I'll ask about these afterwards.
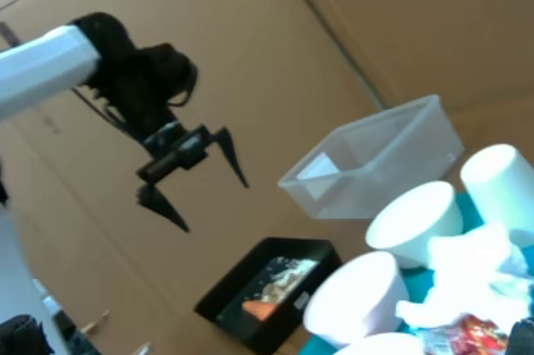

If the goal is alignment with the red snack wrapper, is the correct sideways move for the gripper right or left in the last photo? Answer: right
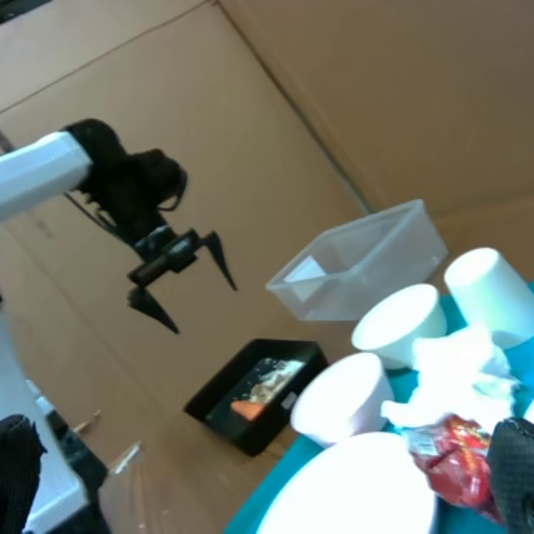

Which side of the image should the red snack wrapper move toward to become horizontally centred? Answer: left
